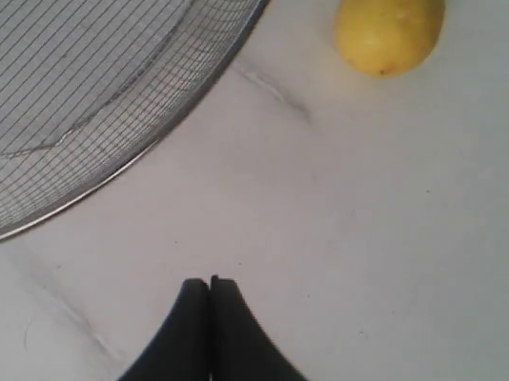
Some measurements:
* **the lemon approach-axis distance ahead of gripper:** 149 millimeters
* **gripper-frame up/down to the lemon:** Up: 66 millimeters
* **left/right shift for the lemon:** Right: 91 millimeters
